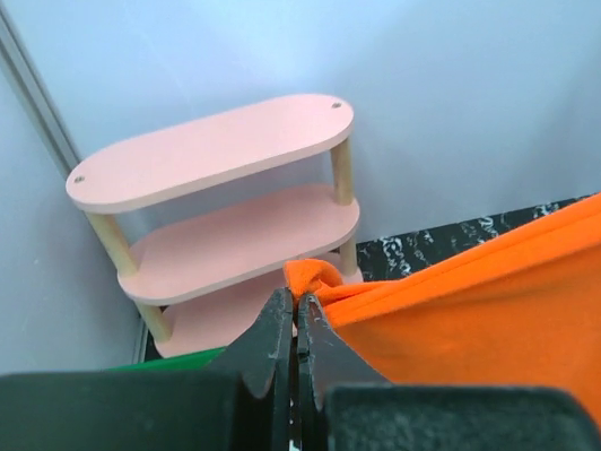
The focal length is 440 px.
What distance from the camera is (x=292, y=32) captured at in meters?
0.666

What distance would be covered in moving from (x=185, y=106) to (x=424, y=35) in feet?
1.286

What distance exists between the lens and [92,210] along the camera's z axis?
0.526m

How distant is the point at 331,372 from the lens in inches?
3.10

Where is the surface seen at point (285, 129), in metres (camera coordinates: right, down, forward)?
(-0.021, -0.129, 0.602)

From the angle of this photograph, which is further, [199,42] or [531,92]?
[531,92]

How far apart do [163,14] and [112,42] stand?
8.4cm

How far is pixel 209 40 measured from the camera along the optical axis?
65.4cm

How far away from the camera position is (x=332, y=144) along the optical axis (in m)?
0.571

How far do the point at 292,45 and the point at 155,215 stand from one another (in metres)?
0.384

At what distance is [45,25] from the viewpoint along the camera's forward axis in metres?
0.609

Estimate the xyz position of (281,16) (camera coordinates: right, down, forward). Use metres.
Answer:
(-0.027, -0.303, 0.651)

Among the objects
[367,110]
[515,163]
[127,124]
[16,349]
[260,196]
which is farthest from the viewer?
[515,163]

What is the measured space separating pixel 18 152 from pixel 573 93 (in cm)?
91.6

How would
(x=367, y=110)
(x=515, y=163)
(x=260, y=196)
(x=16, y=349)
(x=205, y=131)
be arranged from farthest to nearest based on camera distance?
1. (x=515, y=163)
2. (x=260, y=196)
3. (x=367, y=110)
4. (x=205, y=131)
5. (x=16, y=349)

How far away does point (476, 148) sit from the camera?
0.845m

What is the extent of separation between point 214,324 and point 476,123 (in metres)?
0.600

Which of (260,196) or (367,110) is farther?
(260,196)

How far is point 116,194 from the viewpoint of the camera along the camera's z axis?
0.525 m

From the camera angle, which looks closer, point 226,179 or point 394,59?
point 226,179

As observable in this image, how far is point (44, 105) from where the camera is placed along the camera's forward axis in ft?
2.161

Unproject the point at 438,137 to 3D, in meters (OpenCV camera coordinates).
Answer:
(0.255, -0.162, 0.816)

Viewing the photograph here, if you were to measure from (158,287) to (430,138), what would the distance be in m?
0.541
